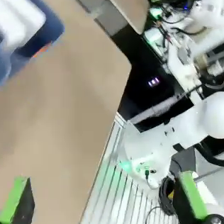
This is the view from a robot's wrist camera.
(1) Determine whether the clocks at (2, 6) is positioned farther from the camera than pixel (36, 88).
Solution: nope
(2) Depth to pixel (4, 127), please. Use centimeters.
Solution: approximately 37.4 centimeters
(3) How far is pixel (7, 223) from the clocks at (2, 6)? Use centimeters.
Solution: approximately 37.9 centimeters
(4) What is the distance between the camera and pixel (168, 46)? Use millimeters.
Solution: approximately 1865 millimeters
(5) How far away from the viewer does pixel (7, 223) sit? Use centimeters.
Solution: approximately 9.8 centimeters
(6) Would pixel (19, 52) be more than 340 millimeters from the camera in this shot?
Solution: yep
